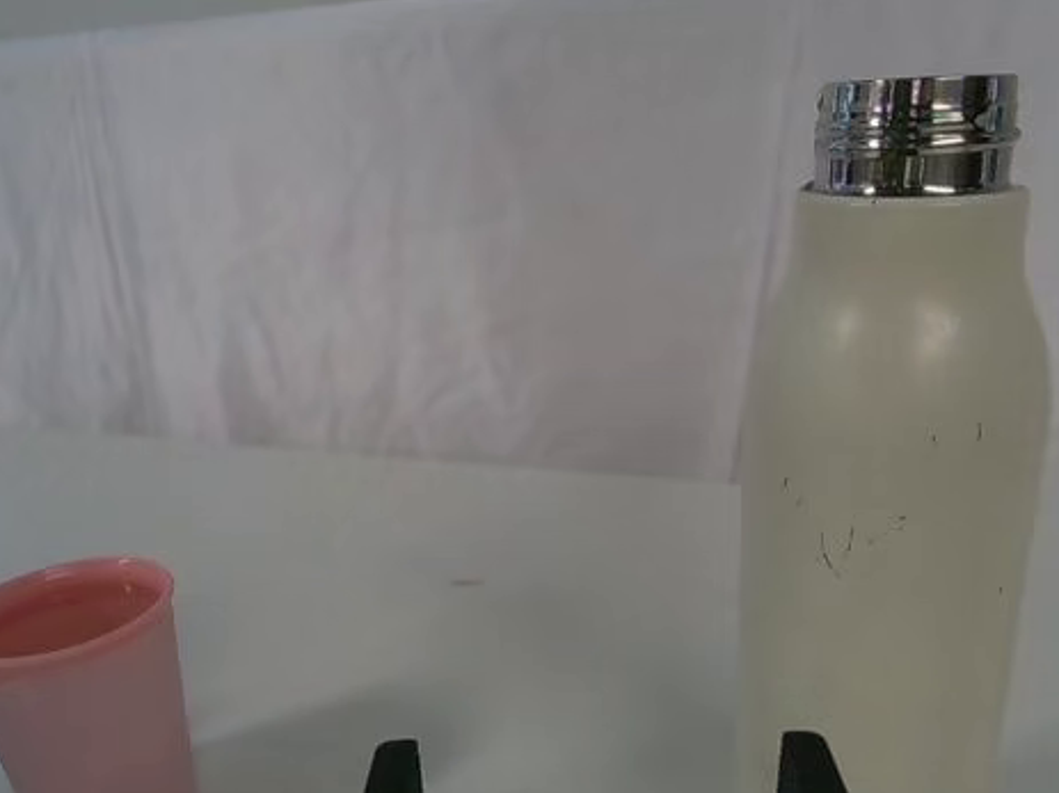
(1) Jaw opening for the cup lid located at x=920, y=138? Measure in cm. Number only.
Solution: 2.3
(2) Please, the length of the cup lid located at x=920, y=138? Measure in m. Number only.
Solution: 0.041
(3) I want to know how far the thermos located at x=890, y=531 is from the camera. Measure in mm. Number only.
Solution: 198
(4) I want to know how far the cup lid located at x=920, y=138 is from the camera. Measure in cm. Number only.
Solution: 18.5
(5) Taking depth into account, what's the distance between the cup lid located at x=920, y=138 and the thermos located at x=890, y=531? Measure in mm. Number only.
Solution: 83
